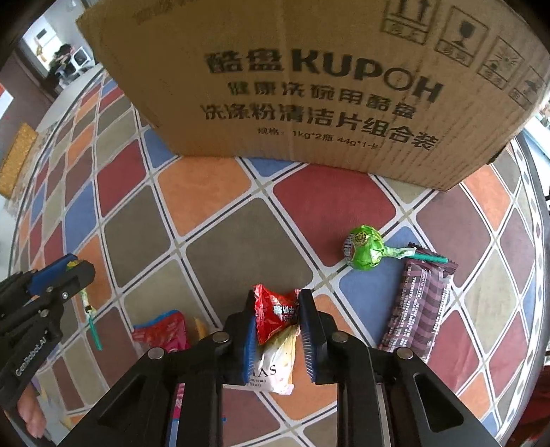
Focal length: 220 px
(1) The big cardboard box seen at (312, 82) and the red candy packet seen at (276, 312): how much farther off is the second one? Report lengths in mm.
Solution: 21 mm
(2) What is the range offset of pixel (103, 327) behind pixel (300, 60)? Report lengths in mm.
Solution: 62 mm
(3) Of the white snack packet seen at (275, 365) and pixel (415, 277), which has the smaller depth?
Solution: the white snack packet seen at (275, 365)
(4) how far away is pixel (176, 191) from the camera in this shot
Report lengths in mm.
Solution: 161 mm
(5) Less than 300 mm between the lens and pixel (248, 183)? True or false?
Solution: true
